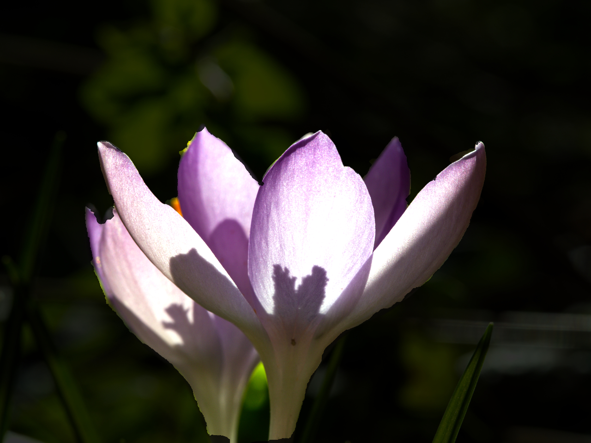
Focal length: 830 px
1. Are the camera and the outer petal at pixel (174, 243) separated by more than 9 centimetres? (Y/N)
Y
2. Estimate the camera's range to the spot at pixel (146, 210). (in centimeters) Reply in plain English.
The spot at pixel (146, 210) is at a depth of 11.0 centimetres.
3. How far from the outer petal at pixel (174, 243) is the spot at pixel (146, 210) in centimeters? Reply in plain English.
Straight-line distance, the spot at pixel (146, 210) to the outer petal at pixel (174, 243): 0.6 centimetres.
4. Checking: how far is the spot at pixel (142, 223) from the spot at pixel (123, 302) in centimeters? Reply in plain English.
The Euclidean distance from the spot at pixel (142, 223) to the spot at pixel (123, 302) measures 1.8 centimetres.
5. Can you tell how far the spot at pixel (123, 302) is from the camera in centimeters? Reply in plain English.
The spot at pixel (123, 302) has a depth from the camera of 12.3 centimetres.
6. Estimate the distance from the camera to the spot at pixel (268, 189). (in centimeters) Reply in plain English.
The camera depth at the spot at pixel (268, 189) is 11.3 centimetres.
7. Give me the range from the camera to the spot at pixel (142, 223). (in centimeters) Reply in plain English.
Seen from the camera, the spot at pixel (142, 223) lies at a depth of 11.1 centimetres.
